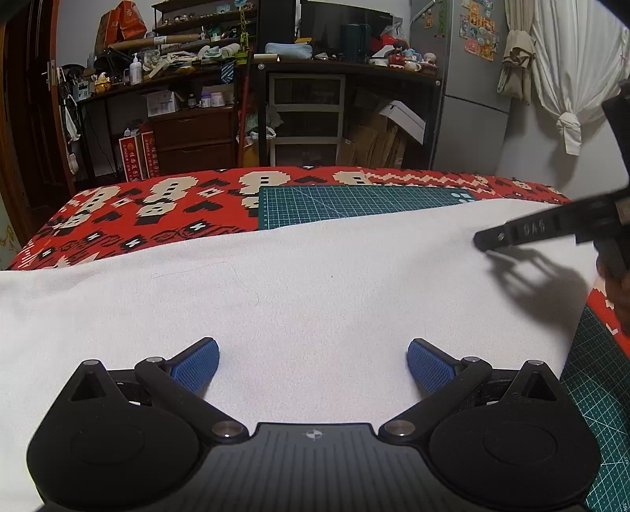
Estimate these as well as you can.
[request] Guess how far the white cloth located at [315, 283] is from the lens. Use cm. Number only.
[reply] 18.3
[request] Tell me the distance from the camera to the red blanket located at [130, 220]. Use cm. Number only.
[reply] 27.6
[request] For this image, is the camera closer to the mat located at [354, 203] or not, when compared with point [132, 231]? Reply YES or NO.
[reply] NO
[request] Camera distance of point [352, 246]? Use cm. Number only.
[reply] 21.2
[request] Which object lies further away from the lens, point [284, 193] or point [549, 190]?
[reply] point [549, 190]
[request] how far away is the white cloth located at [315, 283] from the mat located at [354, 203]
Use cm. Number only.
[reply] 16.5
